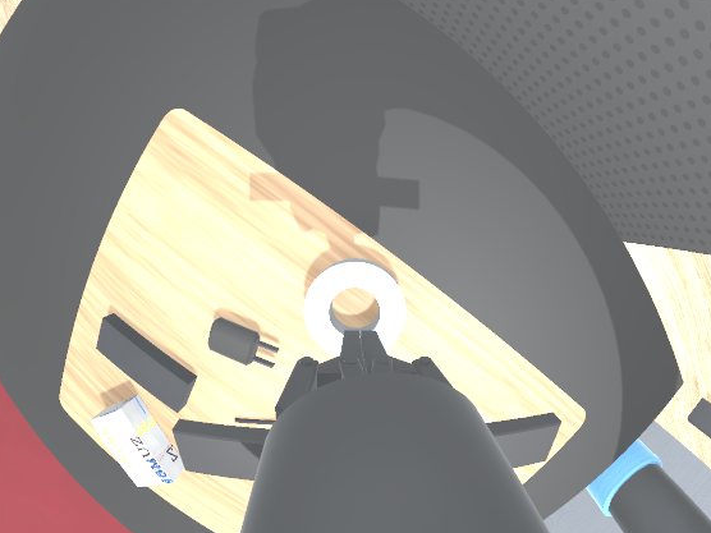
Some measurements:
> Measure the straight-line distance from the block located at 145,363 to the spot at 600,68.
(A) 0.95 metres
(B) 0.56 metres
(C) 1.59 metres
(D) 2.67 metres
(B) 0.56 metres
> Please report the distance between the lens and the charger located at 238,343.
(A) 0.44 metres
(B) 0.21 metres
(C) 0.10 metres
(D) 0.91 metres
(B) 0.21 metres
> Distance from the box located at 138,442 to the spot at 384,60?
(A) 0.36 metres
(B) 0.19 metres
(A) 0.36 metres
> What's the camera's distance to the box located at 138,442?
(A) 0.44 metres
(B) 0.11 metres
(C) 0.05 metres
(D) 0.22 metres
(D) 0.22 metres
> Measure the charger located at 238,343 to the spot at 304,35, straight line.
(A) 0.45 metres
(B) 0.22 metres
(B) 0.22 metres
